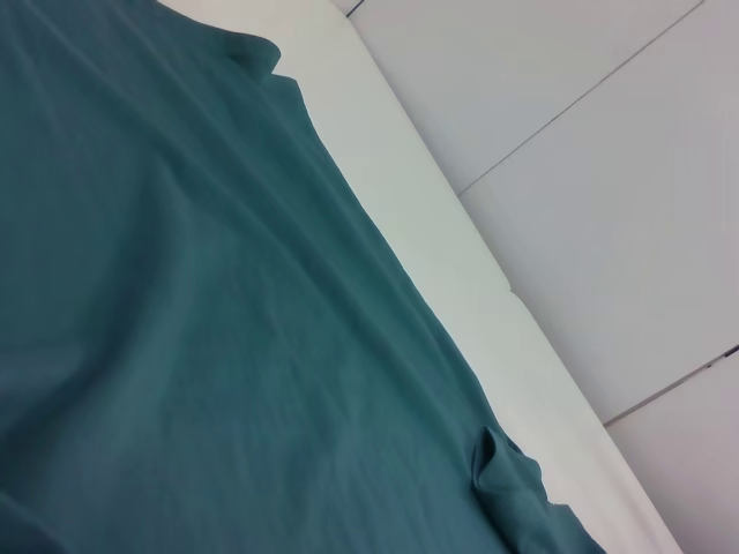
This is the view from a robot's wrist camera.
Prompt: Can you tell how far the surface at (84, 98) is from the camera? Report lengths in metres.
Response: I'd estimate 0.365 metres.

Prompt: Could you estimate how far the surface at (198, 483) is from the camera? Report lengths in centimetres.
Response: About 26.3 centimetres from the camera.

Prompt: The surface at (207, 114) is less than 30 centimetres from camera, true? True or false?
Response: false

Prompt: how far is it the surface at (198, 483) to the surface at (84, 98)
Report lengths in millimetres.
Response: They're about 213 millimetres apart.

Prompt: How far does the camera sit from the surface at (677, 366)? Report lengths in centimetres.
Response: It's 84.2 centimetres away.

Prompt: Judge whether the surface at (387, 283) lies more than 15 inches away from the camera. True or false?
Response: true

